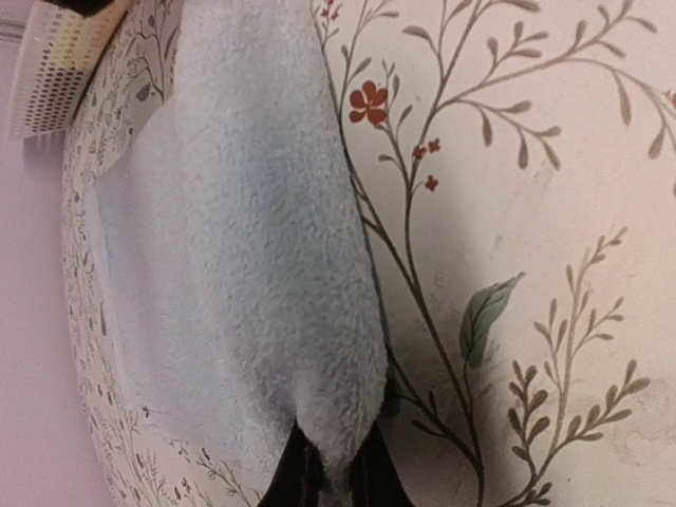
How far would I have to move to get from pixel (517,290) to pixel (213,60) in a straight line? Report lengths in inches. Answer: 5.2 in.
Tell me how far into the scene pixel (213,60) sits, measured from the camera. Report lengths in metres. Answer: 0.125 m.
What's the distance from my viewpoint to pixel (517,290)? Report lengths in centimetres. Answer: 7.9 cm.
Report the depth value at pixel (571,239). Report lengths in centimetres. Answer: 7.1 cm.
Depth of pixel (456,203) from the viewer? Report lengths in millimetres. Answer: 89 mm.
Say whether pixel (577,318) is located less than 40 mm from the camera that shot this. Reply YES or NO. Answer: NO.
